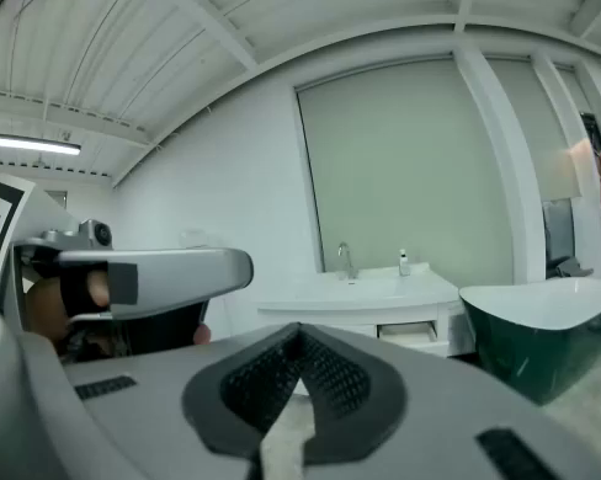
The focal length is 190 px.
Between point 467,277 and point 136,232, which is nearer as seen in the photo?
point 467,277

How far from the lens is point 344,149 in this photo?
4.300ft

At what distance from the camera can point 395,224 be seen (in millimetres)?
1206

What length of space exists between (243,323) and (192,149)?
1862 mm

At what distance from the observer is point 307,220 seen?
51.22 inches

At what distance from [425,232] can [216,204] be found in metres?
1.737

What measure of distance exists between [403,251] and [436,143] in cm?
84.7

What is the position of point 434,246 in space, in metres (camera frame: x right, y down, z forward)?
(0.923, 0.050, 1.110)

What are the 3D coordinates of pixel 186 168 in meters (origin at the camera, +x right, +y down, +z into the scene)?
(-1.256, -0.784, 1.793)

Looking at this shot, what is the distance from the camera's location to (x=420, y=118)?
1.070m

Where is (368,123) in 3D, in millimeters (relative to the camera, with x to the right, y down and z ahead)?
(516, -891, 1223)

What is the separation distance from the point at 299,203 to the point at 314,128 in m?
0.673

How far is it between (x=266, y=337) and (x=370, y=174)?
1.379m

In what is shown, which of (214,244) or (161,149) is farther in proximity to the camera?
(161,149)

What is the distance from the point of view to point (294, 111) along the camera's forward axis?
133.8 cm

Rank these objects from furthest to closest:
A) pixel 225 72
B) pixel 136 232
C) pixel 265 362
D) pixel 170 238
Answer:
pixel 136 232 → pixel 170 238 → pixel 225 72 → pixel 265 362

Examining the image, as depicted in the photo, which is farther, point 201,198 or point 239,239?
point 201,198

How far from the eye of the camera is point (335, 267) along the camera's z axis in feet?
4.552

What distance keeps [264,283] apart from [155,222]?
5.943 feet

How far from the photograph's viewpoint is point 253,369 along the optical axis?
0.067 meters

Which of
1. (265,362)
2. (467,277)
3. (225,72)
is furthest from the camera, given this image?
(225,72)

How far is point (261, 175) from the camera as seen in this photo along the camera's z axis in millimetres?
1421

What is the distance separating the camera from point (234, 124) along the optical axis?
151.1 centimetres
